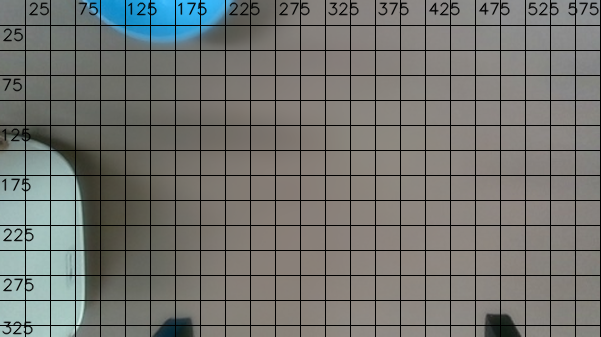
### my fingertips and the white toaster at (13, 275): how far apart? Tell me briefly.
14.0 inches, roughly.

